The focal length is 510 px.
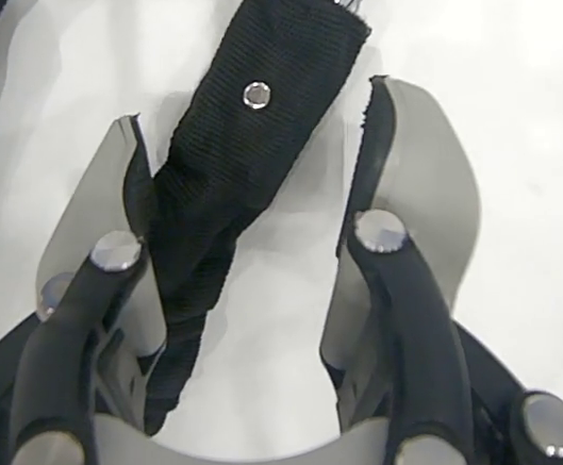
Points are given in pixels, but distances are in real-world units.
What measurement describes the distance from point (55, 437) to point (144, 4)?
0.10 meters

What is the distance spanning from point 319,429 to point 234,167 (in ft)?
0.37

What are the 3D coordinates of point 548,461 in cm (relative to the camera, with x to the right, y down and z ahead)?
(3.4, 2.9, 7.2)

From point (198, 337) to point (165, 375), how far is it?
0.045 ft

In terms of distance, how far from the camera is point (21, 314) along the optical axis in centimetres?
16.5

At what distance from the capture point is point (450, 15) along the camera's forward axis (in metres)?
0.13

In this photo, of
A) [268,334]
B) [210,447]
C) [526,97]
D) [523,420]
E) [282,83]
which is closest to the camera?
[523,420]

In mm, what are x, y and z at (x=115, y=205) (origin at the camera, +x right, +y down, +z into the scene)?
(-34, -5, 101)

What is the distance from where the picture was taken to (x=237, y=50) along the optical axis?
119 millimetres

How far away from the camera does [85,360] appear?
0.07m

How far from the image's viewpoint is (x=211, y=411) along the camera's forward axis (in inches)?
7.46

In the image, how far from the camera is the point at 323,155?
146 mm

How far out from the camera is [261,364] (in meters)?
0.18

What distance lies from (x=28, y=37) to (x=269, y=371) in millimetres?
128

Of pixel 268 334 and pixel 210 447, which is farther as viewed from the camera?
pixel 210 447

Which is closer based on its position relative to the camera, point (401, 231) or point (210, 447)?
point (401, 231)

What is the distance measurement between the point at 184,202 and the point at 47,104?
47 mm

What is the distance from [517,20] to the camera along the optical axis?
0.13 m

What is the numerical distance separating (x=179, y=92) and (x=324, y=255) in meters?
0.07

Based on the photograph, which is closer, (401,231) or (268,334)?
(401,231)

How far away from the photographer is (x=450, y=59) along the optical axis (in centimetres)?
13.4

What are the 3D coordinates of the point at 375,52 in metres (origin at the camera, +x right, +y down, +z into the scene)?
(0.024, -0.048, 0.132)

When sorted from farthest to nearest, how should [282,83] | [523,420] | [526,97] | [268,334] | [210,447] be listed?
[210,447], [268,334], [526,97], [282,83], [523,420]
